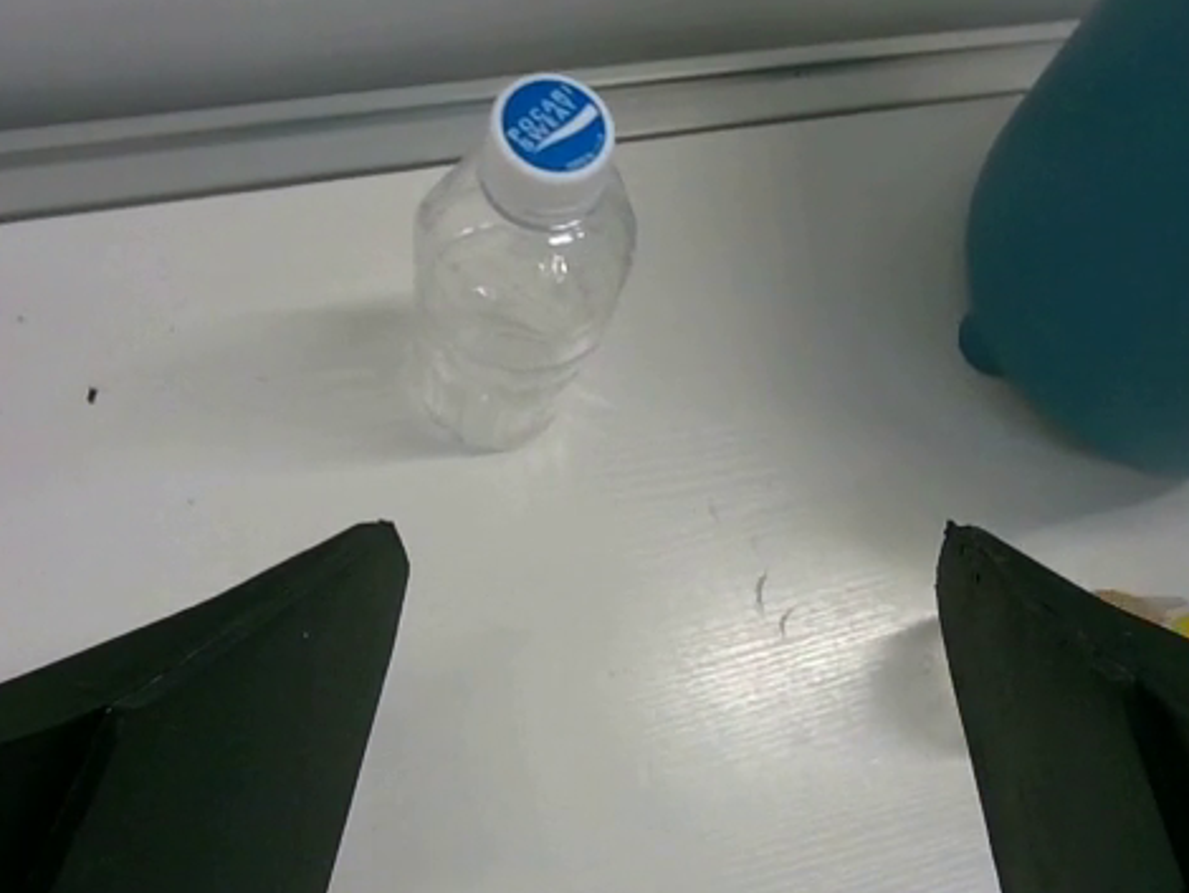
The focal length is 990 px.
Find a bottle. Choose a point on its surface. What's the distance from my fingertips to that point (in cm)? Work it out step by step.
Where the fingertips would meet: at (660, 549), depth ~ 14.9 cm
Bottle: at (524, 234), depth ~ 25.2 cm
Forward = object depth - fingertip depth = 25.2 - 14.9 = 10.3 cm
Right of the fingertips ~ -3.9 cm
Down from the fingertips ~ -6.7 cm
Total distance = sqrt(forward**2 + right**2 + down**2) = sqrt(10.3**2 + (-3.9)**2 + (-6.7)**2) = 12.9 cm
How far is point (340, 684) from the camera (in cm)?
12.6
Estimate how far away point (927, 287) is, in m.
0.477
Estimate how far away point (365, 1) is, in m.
0.431
